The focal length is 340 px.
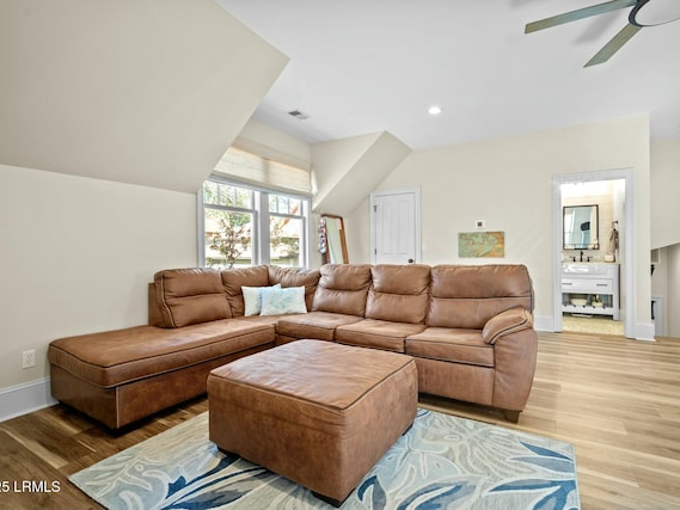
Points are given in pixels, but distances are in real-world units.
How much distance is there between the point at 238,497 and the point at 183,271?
2.15m

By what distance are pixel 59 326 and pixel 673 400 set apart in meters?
4.63

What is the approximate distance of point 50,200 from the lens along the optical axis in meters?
2.63

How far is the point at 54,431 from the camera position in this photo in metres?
2.17

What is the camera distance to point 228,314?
339 cm

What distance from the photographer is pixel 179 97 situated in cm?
278

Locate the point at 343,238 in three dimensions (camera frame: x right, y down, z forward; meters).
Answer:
(0.07, -0.29, 5.82)

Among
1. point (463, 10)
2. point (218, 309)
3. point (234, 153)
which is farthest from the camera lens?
point (234, 153)

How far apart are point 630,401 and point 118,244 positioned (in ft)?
14.0

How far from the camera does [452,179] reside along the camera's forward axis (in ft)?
17.1

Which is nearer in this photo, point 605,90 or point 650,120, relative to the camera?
point 605,90

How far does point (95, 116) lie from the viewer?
8.25 ft

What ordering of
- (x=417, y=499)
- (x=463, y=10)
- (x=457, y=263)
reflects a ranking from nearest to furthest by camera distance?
1. (x=417, y=499)
2. (x=463, y=10)
3. (x=457, y=263)

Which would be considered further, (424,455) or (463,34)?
(463,34)

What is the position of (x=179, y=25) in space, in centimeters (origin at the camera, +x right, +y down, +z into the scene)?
(-108, -156, 233)

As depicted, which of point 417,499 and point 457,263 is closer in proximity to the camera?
point 417,499

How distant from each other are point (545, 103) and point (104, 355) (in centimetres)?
469

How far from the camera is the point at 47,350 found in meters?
2.57

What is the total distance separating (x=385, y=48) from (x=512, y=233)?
3.23m

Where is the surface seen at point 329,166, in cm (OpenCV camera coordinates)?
(-16, -134, 515)

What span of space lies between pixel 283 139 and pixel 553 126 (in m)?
3.67

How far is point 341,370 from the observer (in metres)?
1.86

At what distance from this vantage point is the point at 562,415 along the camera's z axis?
2.26 metres
